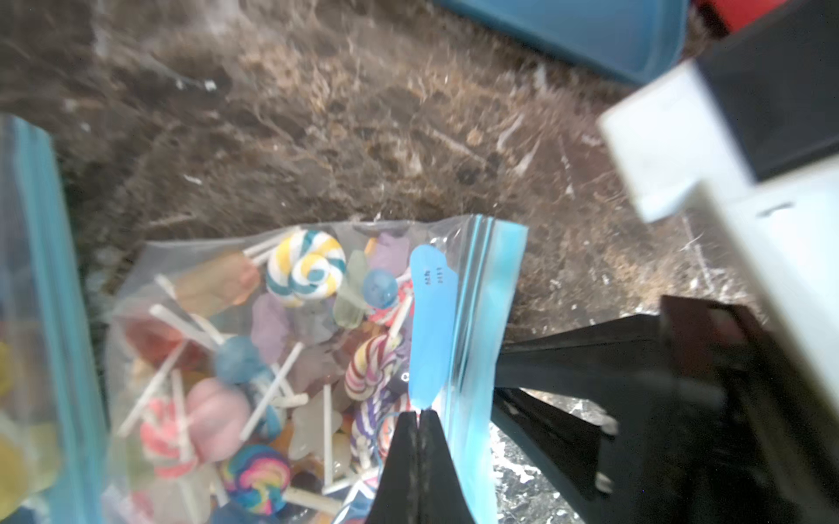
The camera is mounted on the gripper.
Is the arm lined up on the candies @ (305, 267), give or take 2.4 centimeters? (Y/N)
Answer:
N
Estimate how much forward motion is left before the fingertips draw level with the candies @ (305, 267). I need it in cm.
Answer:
I'd say 2.6 centimeters.
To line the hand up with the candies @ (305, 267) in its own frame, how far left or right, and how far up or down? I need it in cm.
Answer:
You'd move 3.7 centimeters left and 4.1 centimeters up.
